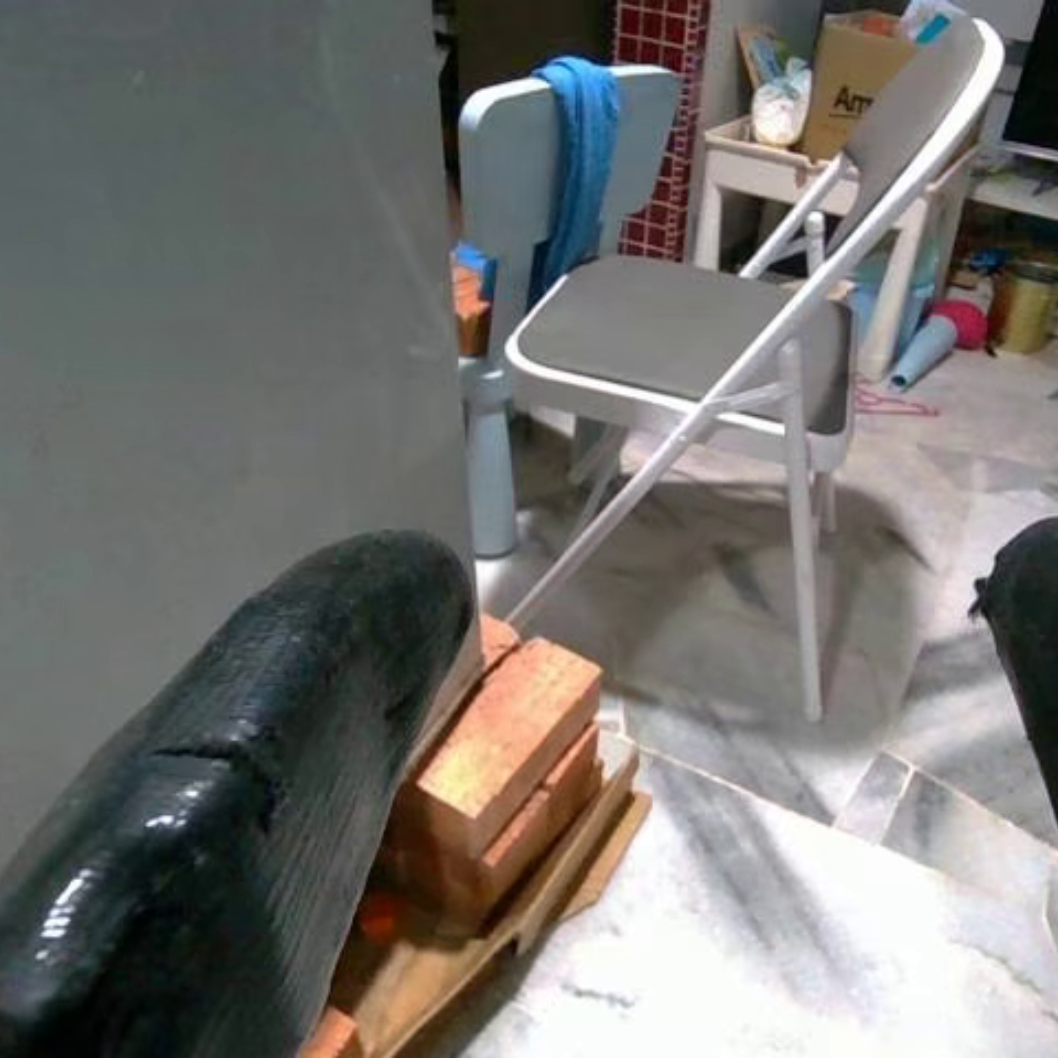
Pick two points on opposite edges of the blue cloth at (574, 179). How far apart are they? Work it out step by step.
Real span ≈ 23.0 cm
Opposite edges: (574, 266), (576, 58)
Apparent span = √((576 - 574)² + (266 - 58)²) = 208 px
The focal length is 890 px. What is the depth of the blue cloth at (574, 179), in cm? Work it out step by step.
Distance = focal length · real span / apparent span = 890 · 23.0 / 208 = 98.4 cm
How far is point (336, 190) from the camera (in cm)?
47.4
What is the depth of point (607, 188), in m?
1.086
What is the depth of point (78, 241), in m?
0.341
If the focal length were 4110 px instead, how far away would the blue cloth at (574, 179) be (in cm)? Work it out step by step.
Distance = focal length · real span / apparent span = 4110 · 23.0 / 208 = 454.5 cm
